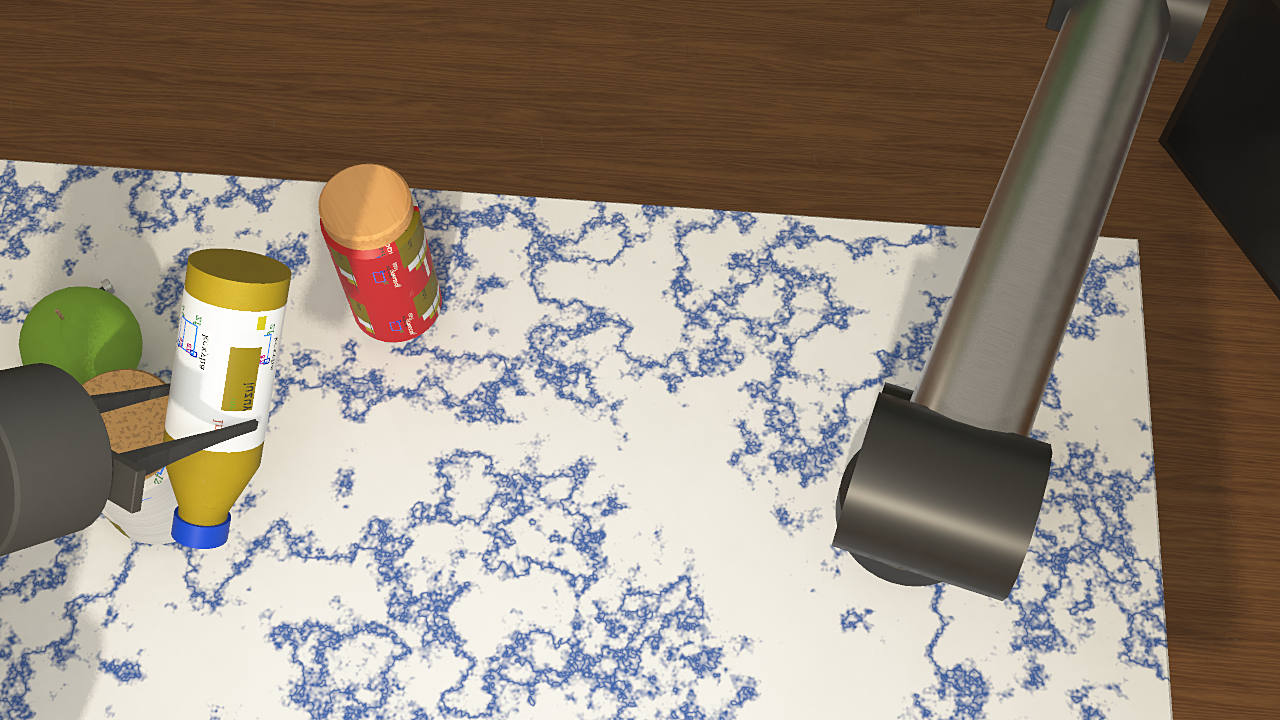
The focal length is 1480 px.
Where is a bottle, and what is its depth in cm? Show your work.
Position in the image: (222, 383)
Opposite edges: (195, 547), (242, 250)
Apparent span = sqrt((242 - 195)**2 + (547 - 250)**2) = 301 px
Real span ~ 16.2 cm
Depth = focal length * real span / apparent span = 1480 * 16.2 / 301 = 79.7 cm
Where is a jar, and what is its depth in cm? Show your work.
Position in the image: (380, 252)
Opposite edges: (336, 269), (425, 236)
Apparent span = sqrt((425 - 336)**2 + (269 - 236)**2) = 95 px
Real span ~ 6.2 cm
Depth = focal length * real span / apparent span = 1480 * 6.2 / 95 = 96.6 cm
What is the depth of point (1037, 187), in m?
0.761
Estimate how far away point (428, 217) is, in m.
1.109
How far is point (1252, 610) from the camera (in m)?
1.613
